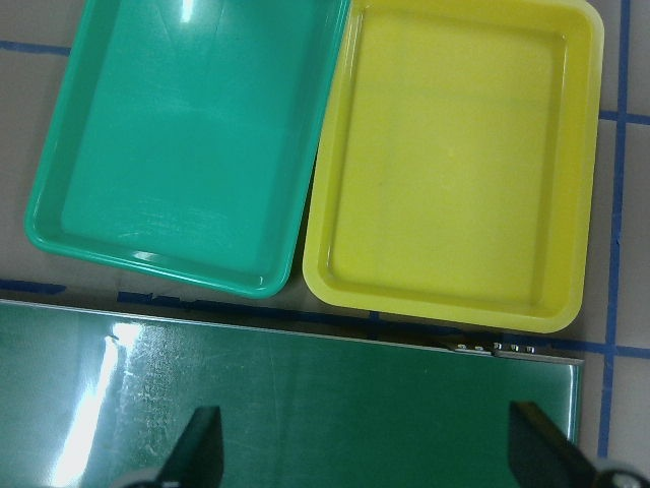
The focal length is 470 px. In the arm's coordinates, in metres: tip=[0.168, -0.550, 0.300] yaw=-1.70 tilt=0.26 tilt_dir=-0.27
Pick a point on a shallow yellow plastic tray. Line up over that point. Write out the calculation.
Shallow yellow plastic tray: at (452, 195)
Going straight down, the gripper lands at: (334, 355)
Offset right in the picture ≈ 0.123 m
Offset up in the picture ≈ 0.146 m
Picture right, in the arm's axes = (cos(yaw), sin(yaw)) = (cos(-1.70), sin(-1.70)) = (-0.129, -0.992)
Picture up, in the arm's axes = (-sin(yaw), cos(yaw)) = (0.992, -0.129)
Move = offset right · picture right + offset up · picture up = 0.123 · (-0.129, -0.992) + 0.146 · (0.992, -0.129) = (0.129, -0.141) m
Goal = tip + move = (0.168, -0.550) + (0.129, -0.141) = (0.297, -0.691) m
Length of the move = √(0.129² + (-0.141)²) = 0.191 m
Already lined up (within 0.02 m)? 0.191 ≥ 0.02, so no
